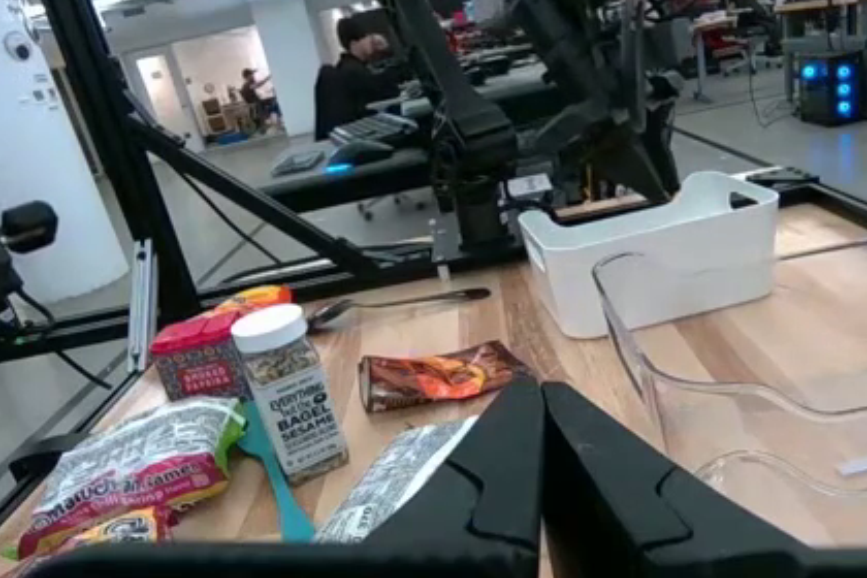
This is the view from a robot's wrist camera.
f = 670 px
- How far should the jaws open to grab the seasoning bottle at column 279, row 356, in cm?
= 4.5
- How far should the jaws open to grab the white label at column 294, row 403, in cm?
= 4.2
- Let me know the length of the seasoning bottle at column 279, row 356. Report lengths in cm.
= 11.3
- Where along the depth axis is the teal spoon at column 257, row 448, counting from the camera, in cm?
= 47.2
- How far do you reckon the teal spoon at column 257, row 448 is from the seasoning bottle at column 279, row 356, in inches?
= 4.1
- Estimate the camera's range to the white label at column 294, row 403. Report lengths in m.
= 0.423
